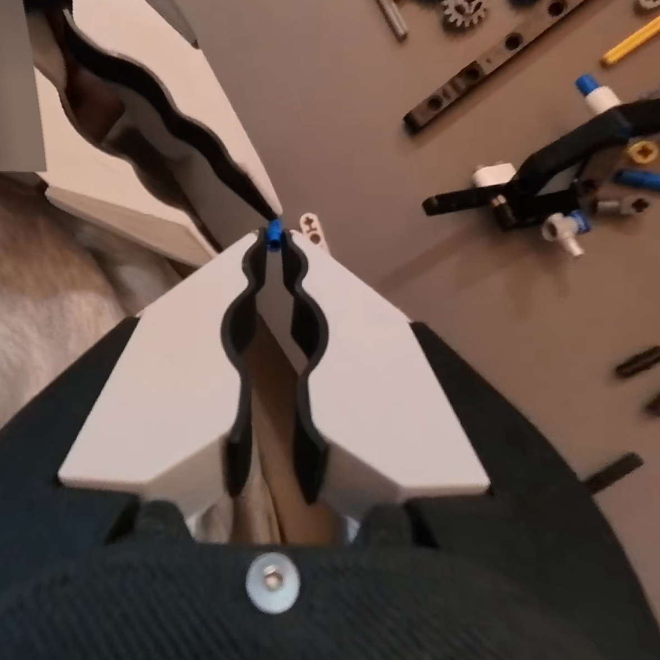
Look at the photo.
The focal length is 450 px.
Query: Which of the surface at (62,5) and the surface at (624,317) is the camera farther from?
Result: surface at (624,317)
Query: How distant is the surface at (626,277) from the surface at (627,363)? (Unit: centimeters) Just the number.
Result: 3.2
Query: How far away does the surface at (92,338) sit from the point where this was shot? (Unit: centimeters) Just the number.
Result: 17.8
